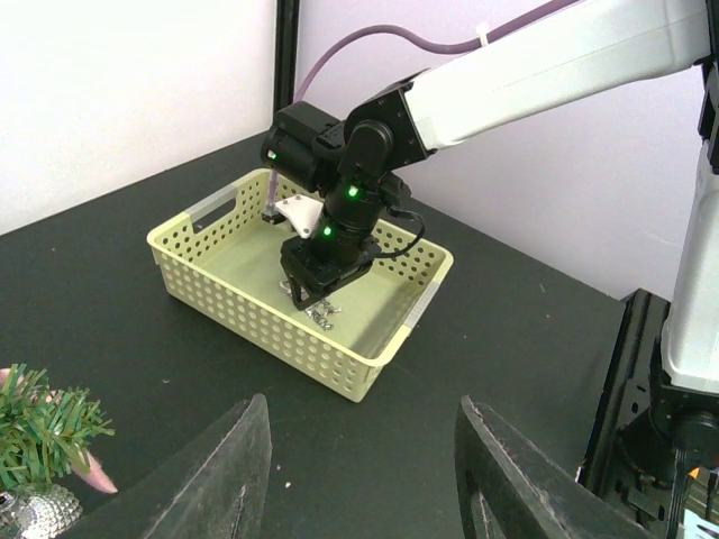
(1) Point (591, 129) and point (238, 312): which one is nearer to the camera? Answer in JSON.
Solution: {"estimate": "point (238, 312)"}
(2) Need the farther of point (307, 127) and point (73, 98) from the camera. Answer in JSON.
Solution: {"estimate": "point (73, 98)"}
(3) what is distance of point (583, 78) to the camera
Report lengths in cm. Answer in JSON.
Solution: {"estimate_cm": 26.9}
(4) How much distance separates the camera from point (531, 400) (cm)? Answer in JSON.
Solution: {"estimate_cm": 49.6}
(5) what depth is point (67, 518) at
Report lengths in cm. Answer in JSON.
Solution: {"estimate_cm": 20.0}
